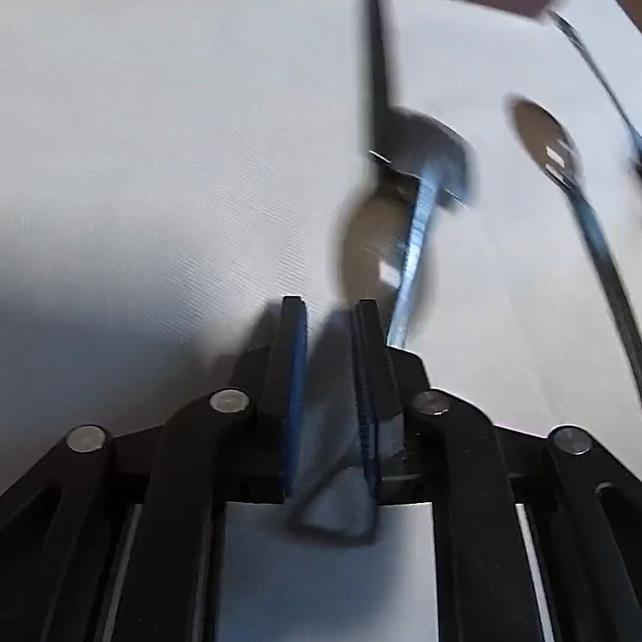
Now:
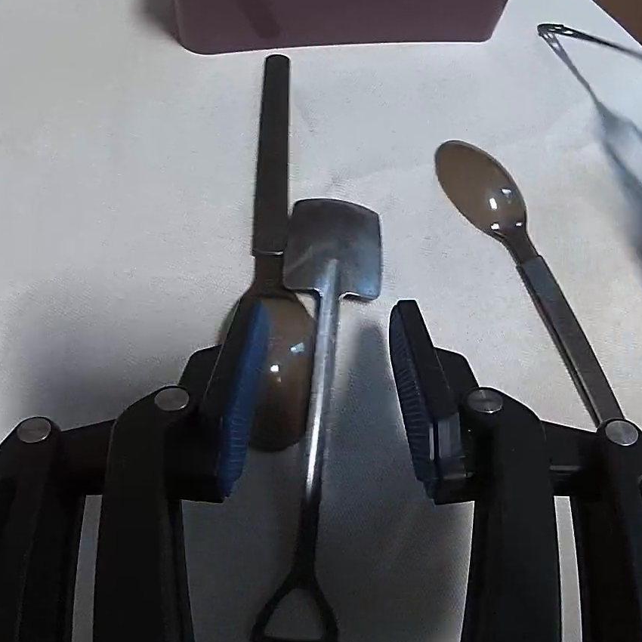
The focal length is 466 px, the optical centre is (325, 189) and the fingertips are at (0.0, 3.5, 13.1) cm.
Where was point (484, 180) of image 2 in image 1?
[550, 135]
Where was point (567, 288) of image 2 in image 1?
[610, 238]
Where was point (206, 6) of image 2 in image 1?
out of view
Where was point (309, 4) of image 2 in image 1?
out of view
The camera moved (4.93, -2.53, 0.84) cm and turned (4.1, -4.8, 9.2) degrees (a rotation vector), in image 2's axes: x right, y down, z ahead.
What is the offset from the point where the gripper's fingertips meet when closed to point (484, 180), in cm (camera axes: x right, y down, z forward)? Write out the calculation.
In image 1: (550, 135)
Lens distortion: too large to triangulate
Depth by eye ≈ 18.3 cm
Right of the camera ≈ 6.6 cm
Down from the camera ≈ -0.4 cm
From the fingertips = (right, down, depth) − fingertips = (6.6, -0.4, 18.3) − (0.0, 3.5, 13.1) = (6.6, -3.9, 5.2) cm
Would closing now pinch that exact spot? no
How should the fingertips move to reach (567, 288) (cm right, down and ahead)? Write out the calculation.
In image 1: (610, 238)
Lens distortion: too large to triangulate
Depth by eye ≈ 15.8 cm
Right of the camera ≈ 9.3 cm
Down from the camera ≈ 3.8 cm
From the fingertips = (right, down, depth) − fingertips = (9.3, 3.8, 15.8) − (0.0, 3.5, 13.1) = (9.3, 0.3, 2.7) cm
Would closing now pinch that exact spot? no
